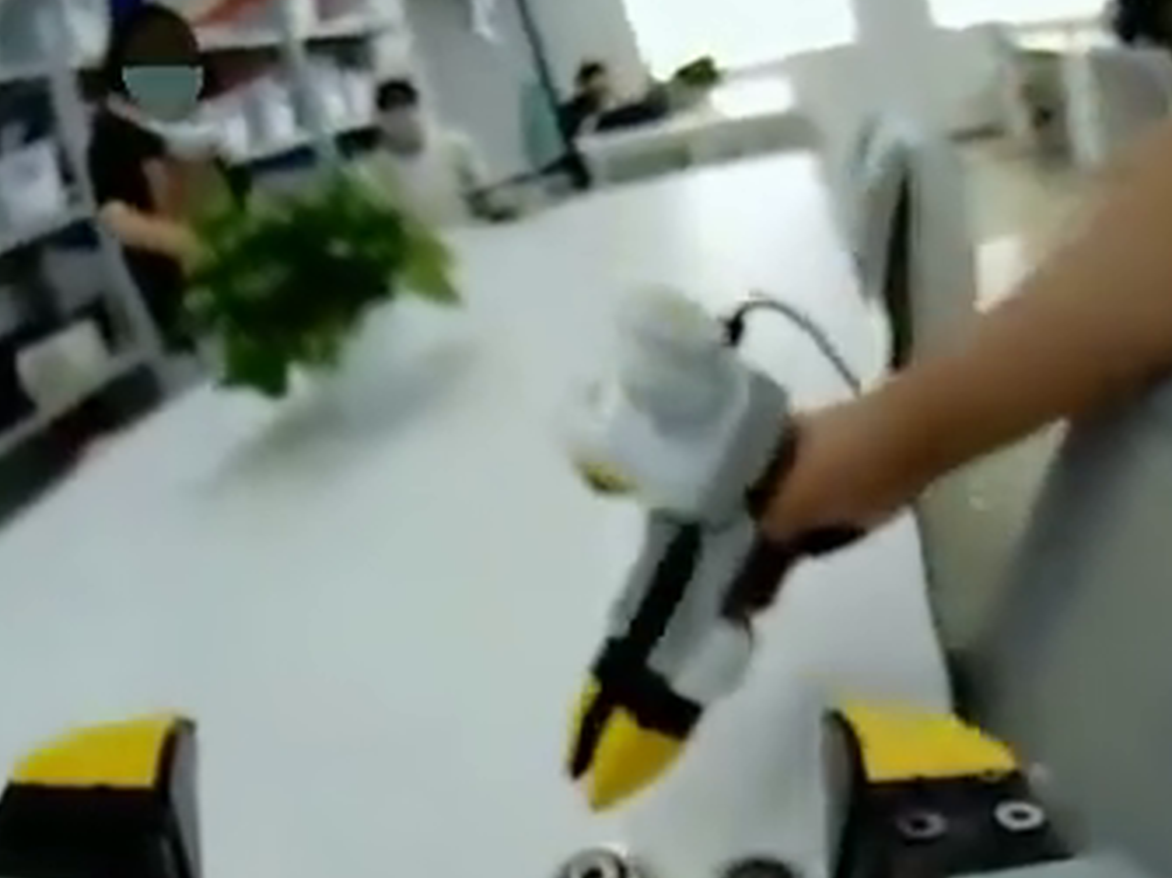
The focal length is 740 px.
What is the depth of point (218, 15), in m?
3.503
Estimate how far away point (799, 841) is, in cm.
25.8
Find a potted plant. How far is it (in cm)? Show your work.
Location: (295, 267)
Edge pixels: (192, 327), (411, 218)
Span in the image = sqrt((411 - 192)^2 + (327 - 218)^2) = 245 px
Physical span ≈ 28.9 cm
Distance = focal length * physical span / span in the image = 740 * 28.9 / 245 = 87.3 cm
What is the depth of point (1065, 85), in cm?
312.0
